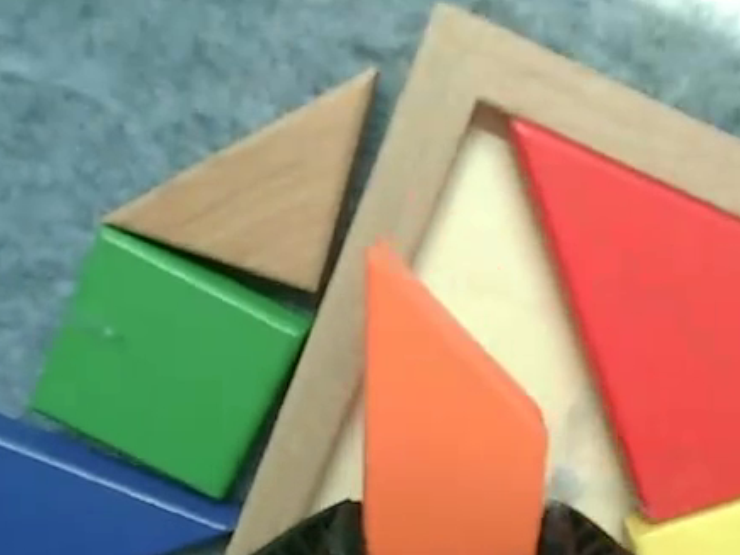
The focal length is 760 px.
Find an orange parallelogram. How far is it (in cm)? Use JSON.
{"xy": [445, 450], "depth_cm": 10.7}
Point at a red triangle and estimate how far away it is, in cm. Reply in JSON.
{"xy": [708, 348], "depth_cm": 11.3}
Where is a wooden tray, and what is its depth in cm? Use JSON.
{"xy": [420, 162], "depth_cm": 10.7}
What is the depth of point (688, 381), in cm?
11.5
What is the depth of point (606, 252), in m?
0.110
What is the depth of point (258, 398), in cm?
11.9
